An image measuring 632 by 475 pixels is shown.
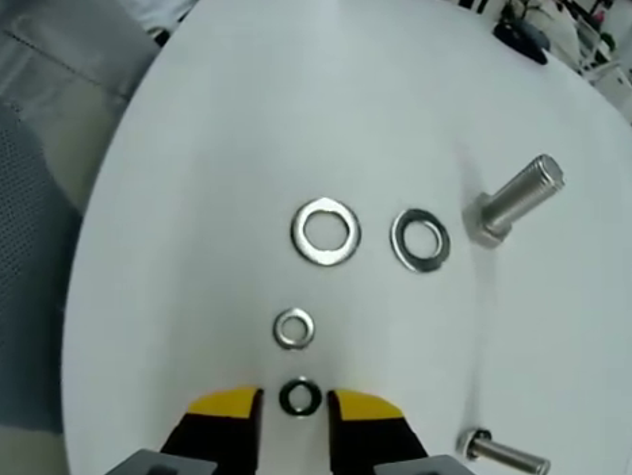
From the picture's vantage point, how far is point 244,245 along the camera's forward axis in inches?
5.45

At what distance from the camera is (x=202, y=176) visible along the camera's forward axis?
15.1cm

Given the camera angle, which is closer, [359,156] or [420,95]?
[359,156]

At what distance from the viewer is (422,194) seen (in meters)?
0.16

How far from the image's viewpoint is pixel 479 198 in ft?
0.54

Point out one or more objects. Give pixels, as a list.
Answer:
- small bolt (504, 452)

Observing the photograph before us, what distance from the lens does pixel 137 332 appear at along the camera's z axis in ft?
0.39

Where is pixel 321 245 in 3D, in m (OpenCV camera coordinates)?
(0.003, 0.004, 0.142)

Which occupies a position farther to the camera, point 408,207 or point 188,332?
point 408,207

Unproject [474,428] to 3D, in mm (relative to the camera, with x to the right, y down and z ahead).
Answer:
(91, 100, 114)

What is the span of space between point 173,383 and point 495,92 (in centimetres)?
34.5

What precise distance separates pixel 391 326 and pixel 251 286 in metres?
0.07

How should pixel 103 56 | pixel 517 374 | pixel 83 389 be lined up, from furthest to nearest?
pixel 103 56, pixel 517 374, pixel 83 389

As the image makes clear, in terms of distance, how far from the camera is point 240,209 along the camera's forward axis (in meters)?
0.15

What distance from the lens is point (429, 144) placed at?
0.574 feet

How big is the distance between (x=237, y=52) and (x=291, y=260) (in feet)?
0.61

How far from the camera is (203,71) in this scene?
188mm

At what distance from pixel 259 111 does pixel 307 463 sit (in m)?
0.20
